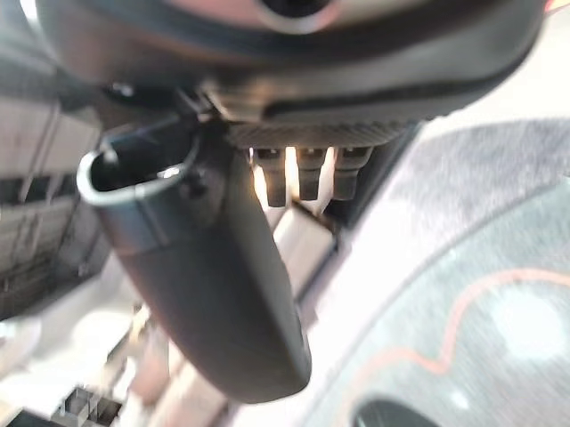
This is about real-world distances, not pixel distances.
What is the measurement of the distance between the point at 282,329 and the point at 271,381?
0.92 inches

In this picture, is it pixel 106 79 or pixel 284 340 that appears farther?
pixel 284 340

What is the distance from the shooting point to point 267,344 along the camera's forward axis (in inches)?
3.07

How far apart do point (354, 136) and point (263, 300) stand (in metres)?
0.05

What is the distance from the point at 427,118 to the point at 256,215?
4.2 centimetres

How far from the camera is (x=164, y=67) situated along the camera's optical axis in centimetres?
4.2

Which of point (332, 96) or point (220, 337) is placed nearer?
point (332, 96)

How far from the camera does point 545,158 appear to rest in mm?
504

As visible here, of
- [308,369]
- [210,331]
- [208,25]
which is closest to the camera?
[208,25]

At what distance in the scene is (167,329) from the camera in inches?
2.55

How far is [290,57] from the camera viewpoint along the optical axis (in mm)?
40

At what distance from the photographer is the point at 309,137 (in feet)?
0.21

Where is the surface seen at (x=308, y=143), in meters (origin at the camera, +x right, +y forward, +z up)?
(0.006, 0.068, 0.019)

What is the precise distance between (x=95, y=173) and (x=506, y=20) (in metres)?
0.07

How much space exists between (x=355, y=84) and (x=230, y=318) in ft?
0.19

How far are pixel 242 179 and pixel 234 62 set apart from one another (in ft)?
0.08

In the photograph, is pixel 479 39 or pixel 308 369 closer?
pixel 479 39

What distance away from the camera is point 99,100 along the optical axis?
4.8 cm

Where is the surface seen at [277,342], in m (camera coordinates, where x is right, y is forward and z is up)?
(-0.002, 0.080, -0.036)

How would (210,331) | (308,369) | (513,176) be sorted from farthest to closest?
1. (513,176)
2. (308,369)
3. (210,331)

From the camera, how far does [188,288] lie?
0.190 ft

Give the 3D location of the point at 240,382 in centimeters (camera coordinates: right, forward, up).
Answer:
(-1.4, 8.5, -5.2)

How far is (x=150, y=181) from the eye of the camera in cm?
5.4
